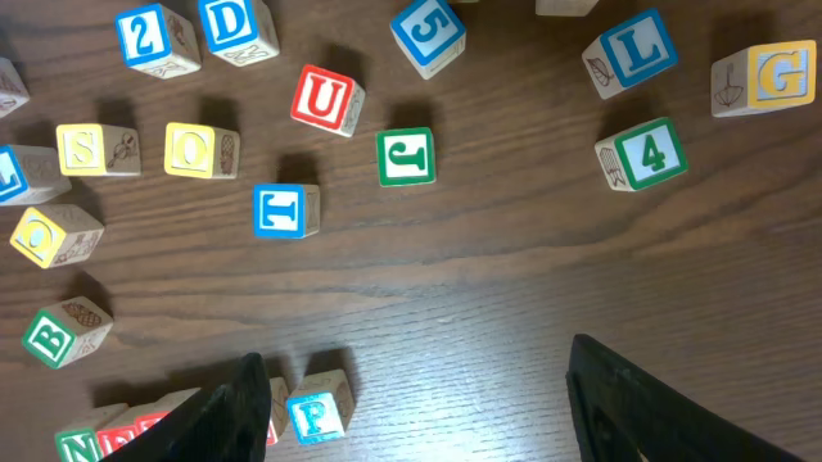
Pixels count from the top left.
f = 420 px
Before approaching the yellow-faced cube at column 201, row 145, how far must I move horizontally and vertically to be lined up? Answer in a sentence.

Go 12.0cm to the left and 1.6cm up.

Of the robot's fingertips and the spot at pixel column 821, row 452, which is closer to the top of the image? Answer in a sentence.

The robot's fingertips are closer to the top edge than the spot at pixel column 821, row 452.

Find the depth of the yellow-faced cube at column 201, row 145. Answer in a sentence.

The yellow-faced cube at column 201, row 145 sits about 23.8cm away.

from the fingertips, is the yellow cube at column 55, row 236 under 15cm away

No

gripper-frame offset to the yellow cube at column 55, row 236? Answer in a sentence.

You'd move 21.8cm to the left, 3.9cm down and 15.7cm forward.

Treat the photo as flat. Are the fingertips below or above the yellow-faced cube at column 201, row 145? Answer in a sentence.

The fingertips appear below the yellow-faced cube at column 201, row 145 in the photo.

